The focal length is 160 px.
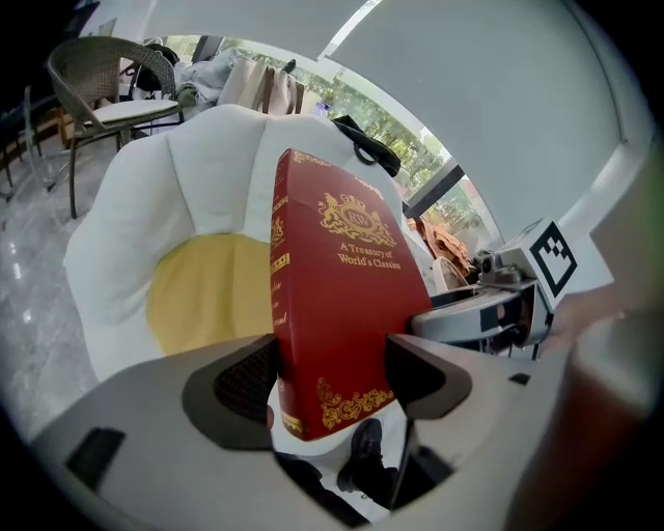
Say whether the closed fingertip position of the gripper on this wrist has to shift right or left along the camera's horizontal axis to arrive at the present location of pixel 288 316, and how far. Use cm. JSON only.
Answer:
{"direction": "left", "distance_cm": 3.1}

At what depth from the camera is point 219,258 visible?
32.4cm

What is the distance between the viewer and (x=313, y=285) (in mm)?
94

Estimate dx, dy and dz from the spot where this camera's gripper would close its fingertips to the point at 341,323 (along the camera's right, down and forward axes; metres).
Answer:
(-0.002, -0.016, -0.018)

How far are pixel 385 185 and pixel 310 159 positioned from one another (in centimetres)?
31.7

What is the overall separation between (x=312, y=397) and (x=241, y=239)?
429 mm

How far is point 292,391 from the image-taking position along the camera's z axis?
64 mm

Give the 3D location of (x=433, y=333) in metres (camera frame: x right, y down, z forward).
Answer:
(0.082, 0.059, 0.108)

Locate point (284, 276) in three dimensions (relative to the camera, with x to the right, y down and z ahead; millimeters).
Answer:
(-28, 9, 91)

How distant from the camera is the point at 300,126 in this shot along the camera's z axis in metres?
0.318

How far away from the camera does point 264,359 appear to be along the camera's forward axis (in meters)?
0.064

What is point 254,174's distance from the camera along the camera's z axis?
1.136 ft

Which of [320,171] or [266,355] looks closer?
[266,355]

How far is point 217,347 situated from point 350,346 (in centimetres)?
7.1

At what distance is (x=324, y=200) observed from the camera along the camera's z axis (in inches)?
4.87

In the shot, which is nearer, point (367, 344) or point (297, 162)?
point (367, 344)

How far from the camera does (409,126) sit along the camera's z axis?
72.0 centimetres

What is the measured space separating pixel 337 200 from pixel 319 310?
9.3 cm

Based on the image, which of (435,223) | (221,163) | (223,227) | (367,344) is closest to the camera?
(367,344)

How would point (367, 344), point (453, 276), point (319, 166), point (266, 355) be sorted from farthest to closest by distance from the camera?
point (453, 276) → point (319, 166) → point (367, 344) → point (266, 355)

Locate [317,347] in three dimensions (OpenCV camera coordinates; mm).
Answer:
(-8, 47, 78)

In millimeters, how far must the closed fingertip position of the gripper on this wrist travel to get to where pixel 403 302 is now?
55

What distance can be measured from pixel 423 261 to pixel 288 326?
31.83 inches

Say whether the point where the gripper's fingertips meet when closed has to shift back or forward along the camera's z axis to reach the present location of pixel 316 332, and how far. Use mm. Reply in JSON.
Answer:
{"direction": "back", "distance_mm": 28}

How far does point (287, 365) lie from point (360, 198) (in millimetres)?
149

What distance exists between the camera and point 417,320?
0.119 m
